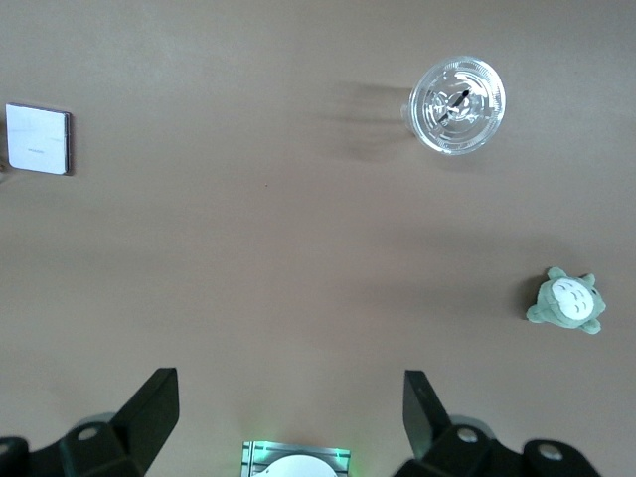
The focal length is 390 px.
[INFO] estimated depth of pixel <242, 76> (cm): 51.8
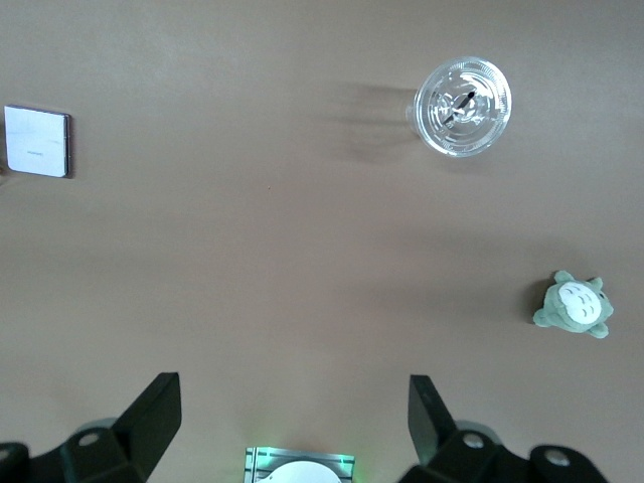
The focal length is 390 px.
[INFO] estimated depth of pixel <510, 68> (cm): 52.0
